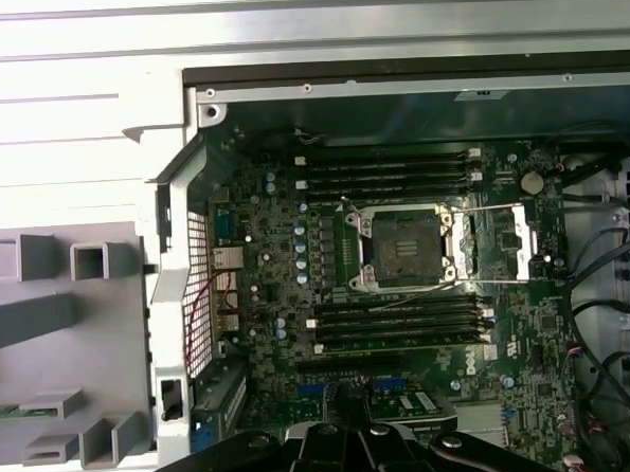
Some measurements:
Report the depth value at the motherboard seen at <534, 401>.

The motherboard seen at <534, 401> sits about 14.3 inches away.

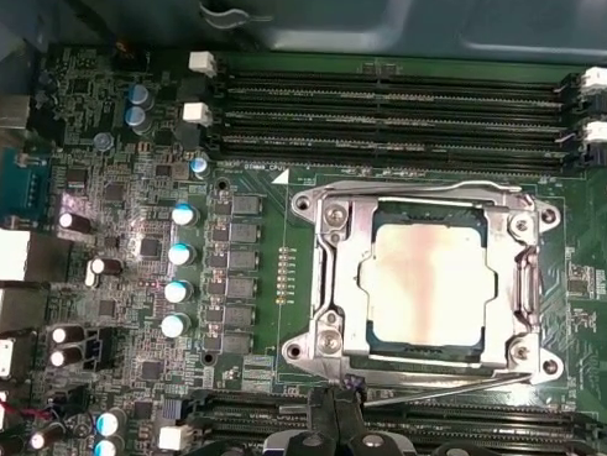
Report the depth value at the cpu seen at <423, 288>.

The cpu seen at <423, 288> sits about 7.0 inches away.

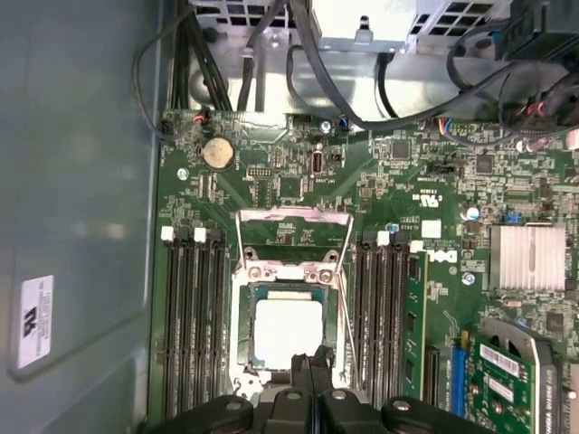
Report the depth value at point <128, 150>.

Point <128, 150> sits about 8.0 inches away.

